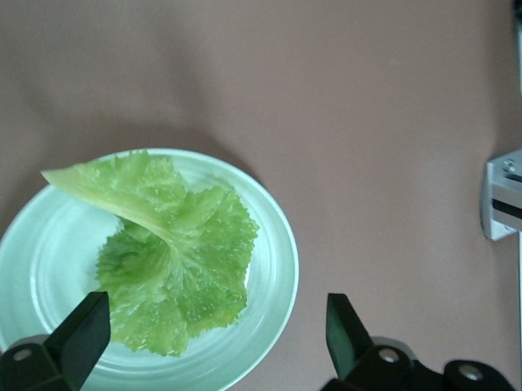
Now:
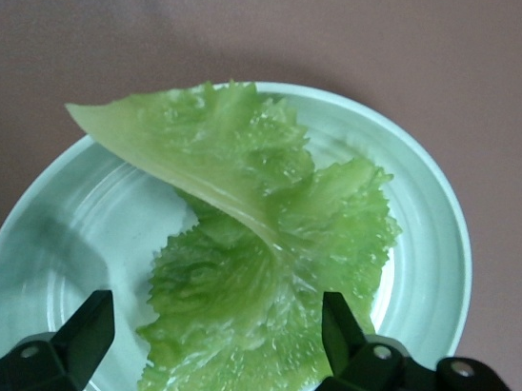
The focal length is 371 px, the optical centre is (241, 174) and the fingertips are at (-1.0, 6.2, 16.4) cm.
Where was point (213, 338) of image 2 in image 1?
[133, 296]
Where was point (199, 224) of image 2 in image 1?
[124, 228]
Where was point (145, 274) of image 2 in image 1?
[93, 261]
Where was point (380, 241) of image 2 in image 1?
[246, 234]
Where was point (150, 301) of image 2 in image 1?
[97, 278]
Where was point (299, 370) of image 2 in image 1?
[200, 321]
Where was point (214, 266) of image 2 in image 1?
[137, 254]
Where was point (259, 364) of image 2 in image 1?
[168, 314]
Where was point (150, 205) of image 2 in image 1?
[95, 218]
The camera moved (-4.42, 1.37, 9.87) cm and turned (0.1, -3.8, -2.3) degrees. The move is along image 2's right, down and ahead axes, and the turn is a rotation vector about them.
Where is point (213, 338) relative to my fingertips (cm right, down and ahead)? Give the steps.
Same point in image 1: (133, 296)
Lens distortion: small
Without the rotation = (133, 296) rotated by (-0.1, 3.8, 2.3) degrees = (154, 291)
Shift in x = 154 - 213 = -59 px
Pixels from centre = 154 - 241 = -87 px
Depth = (focal length * move right - pixels from centre * move ahead) / shift = (371 * (-4.42) - (-87) * 9.87) / (-59) = (-1639.82 - (-858.69)) / (-59) = -781.13 / (-59) = 13.2 cm
Right of the camera = (x - centre x) * depth / focal length = (213 - 241) * 13.2 / 371 = -1.0 cm
Down from the camera = (y - centre y) * depth / focal length = (338 - 174) * 13.2 / 371 = 5.8 cm
From the fingertips = (right, down, depth) - fingertips = (-1.0, 5.8, 13.2) - (-1.0, 6.2, 16.4) = (0.0, -0.4, -3.2) cm
Between the fingers? maybe
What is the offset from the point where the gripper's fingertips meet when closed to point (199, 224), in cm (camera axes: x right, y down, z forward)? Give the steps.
Same point in image 1: (124, 228)
Lens distortion: small
Without the rotation = (124, 228) rotated by (-0.1, 3.8, 2.3) degrees = (148, 223)
Shift in x = 148 - 199 = -51 px
Pixels from centre = 148 - 241 = -93 px
Depth = (focal length * move right - pixels from centre * move ahead) / shift = (371 * (-4.42) - (-93) * 9.87) / (-51) = (-1639.82 - (-917.91)) / (-51) = -721.91 / (-51) = 14.2 cm
Right of the camera = (x - centre x) * depth / focal length = (199 - 241) * 14.2 / 371 = -1.6 cm
Down from the camera = (y - centre y) * depth / focal length = (224 - 174) * 14.2 / 371 = 1.9 cm
From the fingertips = (right, down, depth) - fingertips = (-1.6, 1.9, 14.2) - (-1.0, 6.2, 16.4) = (-0.6, -4.3, -2.2) cm
Between the fingers? no
